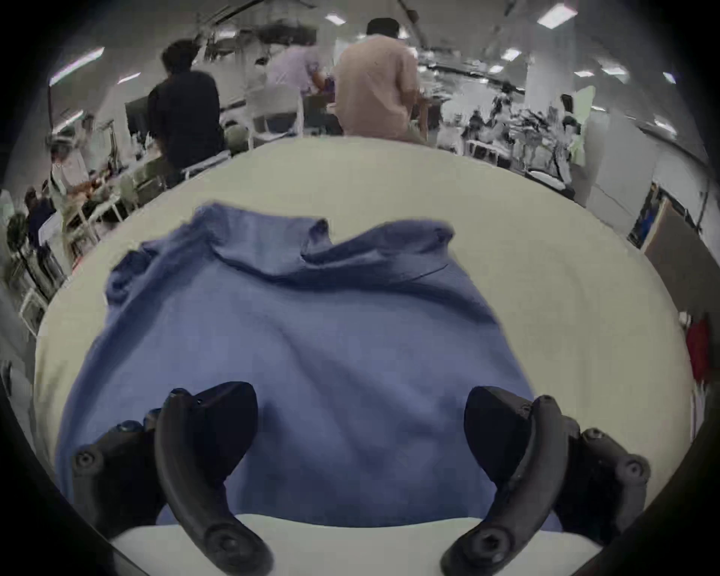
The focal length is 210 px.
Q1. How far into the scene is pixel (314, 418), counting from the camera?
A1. 9.7cm

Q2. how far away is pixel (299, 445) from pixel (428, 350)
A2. 9.3cm

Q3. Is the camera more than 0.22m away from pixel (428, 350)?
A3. no

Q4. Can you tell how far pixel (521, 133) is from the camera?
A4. 204.7cm

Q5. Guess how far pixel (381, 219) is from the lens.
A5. 23.0cm

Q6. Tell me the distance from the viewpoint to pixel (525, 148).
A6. 214.8cm

